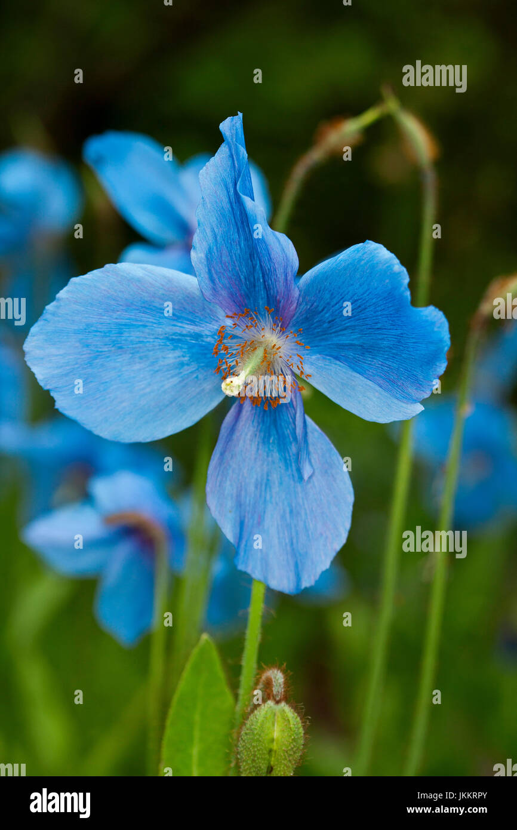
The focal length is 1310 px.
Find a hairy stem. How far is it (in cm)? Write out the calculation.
Position in the image: (440, 571)
Opposite edges: (414, 774), (474, 325)
Span in the image = √((474 - 414)² + (774 - 325)²) = 453 px
True span ≈ 11.0 cm
Depth = focal length × true span / span in the image = 1310 × 11.0 / 453 = 31.8 cm
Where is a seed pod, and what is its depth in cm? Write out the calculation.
Position in the image: (270, 741)
Opposite edges: (255, 776), (285, 703)
Span in the image = √((285 - 255)² + (776 - 703)²) = 79 px
True span ≈ 1.7 cm
Depth = focal length × true span / span in the image = 1310 × 1.7 / 79 = 28.2 cm
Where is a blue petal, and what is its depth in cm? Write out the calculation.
Position in the image: (235, 236)
Opposite edges: (221, 123), (259, 311)
Span in the image = √((259 - 221)² + (311 - 123)²) = 192 px
True span ≈ 4.1 cm
Depth = focal length × true span / span in the image = 1310 × 4.1 / 192 = 28.0 cm
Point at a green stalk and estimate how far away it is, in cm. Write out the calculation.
Position in the image: (404, 461)
Opposite edges: (364, 774), (419, 127)
Span in the image = √((419 - 364)² + (774 - 127)²) = 649 px
True span ≈ 15.8 cm
Depth = focal length × true span / span in the image = 1310 × 15.8 / 649 = 31.9 cm
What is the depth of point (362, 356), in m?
0.28
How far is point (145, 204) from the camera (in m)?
0.37
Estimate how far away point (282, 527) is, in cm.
28.2
